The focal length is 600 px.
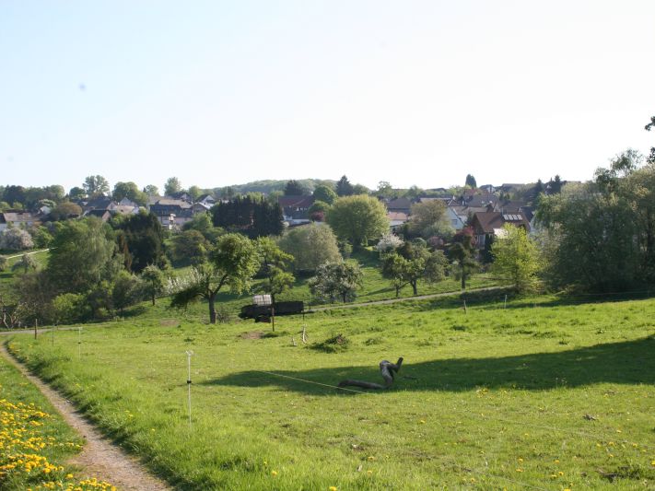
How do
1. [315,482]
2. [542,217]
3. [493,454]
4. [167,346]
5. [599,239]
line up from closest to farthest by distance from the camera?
[315,482], [493,454], [167,346], [599,239], [542,217]

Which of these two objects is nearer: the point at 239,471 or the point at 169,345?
the point at 239,471

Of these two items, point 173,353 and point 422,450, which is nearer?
point 422,450

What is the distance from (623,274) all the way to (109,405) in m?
49.7

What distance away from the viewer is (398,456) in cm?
1210

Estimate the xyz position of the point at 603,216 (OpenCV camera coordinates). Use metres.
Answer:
(25.62, -2.73, 55.71)

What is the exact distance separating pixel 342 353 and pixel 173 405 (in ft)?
50.1

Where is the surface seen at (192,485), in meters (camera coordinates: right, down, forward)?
(-2.34, 4.16, 10.34)

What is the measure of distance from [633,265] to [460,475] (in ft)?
166

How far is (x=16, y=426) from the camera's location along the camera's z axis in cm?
1439

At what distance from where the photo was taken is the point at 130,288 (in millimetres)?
77634

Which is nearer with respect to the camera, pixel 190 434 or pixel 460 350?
pixel 190 434

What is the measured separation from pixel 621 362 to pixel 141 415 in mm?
17593

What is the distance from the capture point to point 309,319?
173 ft

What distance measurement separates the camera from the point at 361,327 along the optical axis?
40.1 m

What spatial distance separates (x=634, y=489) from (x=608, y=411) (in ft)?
20.2

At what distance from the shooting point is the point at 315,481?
9.59m

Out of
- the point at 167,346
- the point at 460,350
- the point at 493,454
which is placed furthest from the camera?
the point at 167,346

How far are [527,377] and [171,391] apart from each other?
1221cm

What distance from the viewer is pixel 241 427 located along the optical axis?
13.8 meters

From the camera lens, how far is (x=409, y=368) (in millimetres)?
24195

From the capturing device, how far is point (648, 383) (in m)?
18.8

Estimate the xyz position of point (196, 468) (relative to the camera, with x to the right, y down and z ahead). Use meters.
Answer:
(-2.36, 4.03, 10.80)
